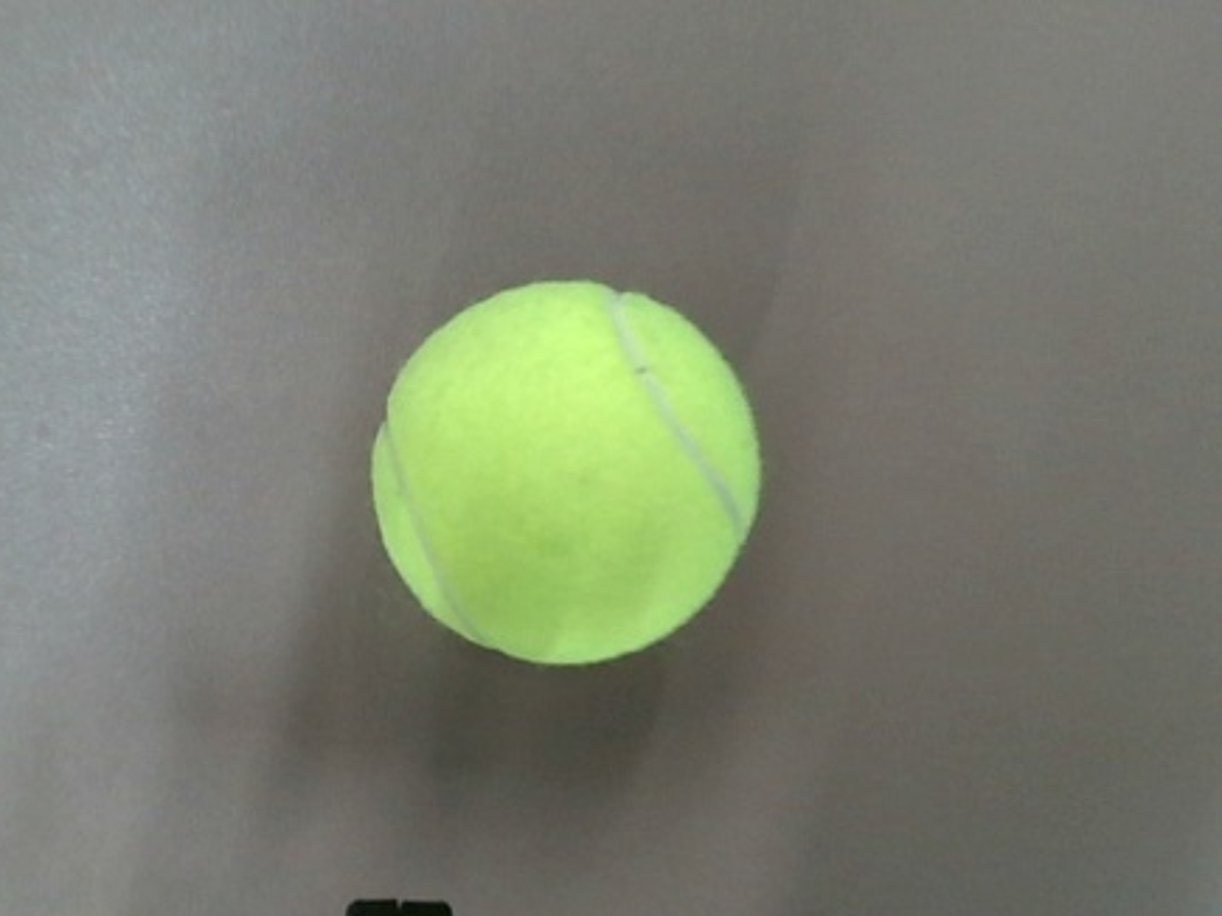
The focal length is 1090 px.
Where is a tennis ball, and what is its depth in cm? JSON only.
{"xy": [563, 448], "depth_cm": 15.1}
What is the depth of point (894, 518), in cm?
21.4
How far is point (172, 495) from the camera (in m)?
0.192
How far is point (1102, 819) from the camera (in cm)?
23.2
